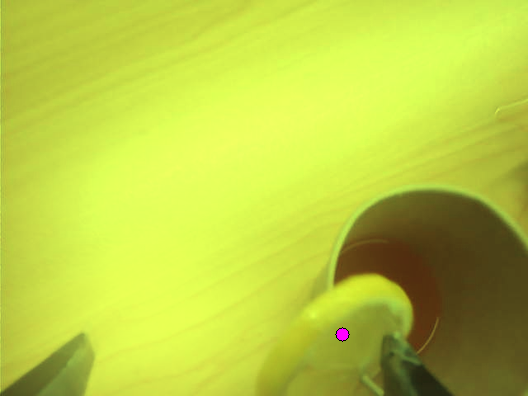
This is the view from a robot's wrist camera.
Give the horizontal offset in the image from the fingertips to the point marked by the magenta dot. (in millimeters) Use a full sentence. Measured sideways from the fingers, the position of the point marked by the magenta dot is 28 millimetres to the right.
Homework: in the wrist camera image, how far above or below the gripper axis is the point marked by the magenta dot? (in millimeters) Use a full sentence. In the gripper frame, the vertical correction needed to align with the point marked by the magenta dot is 1 millimetre up.
